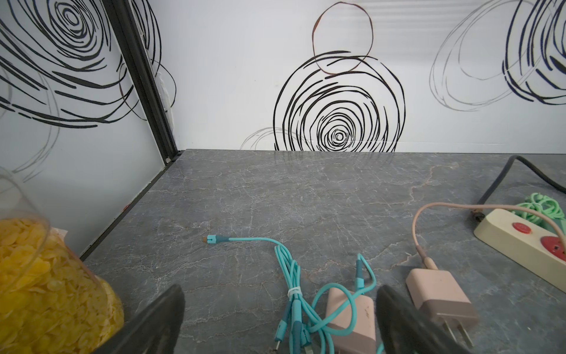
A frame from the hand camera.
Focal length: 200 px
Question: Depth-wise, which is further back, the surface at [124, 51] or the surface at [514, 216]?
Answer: The surface at [124, 51]

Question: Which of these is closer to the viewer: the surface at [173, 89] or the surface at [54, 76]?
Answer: The surface at [54, 76]

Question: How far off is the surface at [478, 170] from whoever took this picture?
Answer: 40.2 cm

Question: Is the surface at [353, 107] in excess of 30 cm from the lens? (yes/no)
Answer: Yes

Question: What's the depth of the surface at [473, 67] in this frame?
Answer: 41.1 cm

